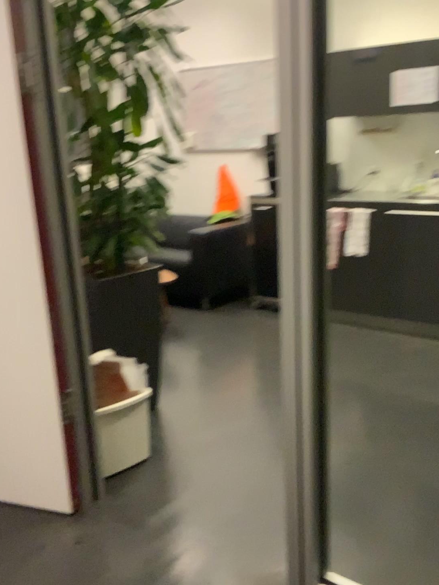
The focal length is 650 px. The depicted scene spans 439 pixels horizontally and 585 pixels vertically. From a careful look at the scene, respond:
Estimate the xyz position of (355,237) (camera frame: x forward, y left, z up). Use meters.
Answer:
(4.45, -0.94, 0.38)

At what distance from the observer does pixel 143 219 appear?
306 cm

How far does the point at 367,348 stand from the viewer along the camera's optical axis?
3.98 meters

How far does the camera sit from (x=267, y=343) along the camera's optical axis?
4.26 m

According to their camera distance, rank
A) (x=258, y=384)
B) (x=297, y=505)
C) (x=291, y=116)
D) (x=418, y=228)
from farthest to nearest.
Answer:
(x=418, y=228)
(x=258, y=384)
(x=297, y=505)
(x=291, y=116)

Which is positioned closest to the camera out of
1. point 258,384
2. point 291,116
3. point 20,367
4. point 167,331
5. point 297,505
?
point 291,116

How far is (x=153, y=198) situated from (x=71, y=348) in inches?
39.2

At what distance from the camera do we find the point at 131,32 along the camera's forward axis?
9.38 ft

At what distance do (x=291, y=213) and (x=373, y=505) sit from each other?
1317 mm

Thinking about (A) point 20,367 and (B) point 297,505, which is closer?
(B) point 297,505

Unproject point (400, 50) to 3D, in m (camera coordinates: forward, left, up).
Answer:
(4.12, -1.14, 1.53)

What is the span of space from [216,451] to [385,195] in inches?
109

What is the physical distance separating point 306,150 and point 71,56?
179 centimetres

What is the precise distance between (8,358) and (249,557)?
110 cm

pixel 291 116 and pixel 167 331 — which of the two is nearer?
pixel 291 116

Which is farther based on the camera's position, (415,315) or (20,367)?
(415,315)

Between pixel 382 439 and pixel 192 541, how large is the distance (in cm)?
108

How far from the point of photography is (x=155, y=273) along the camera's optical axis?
10.5ft

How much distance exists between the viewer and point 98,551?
7.10 feet

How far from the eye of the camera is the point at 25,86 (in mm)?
2090

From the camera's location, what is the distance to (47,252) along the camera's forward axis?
2.20 metres

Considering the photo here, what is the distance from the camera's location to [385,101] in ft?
14.4

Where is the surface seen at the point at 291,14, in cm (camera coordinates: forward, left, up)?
(145, -16, 61)
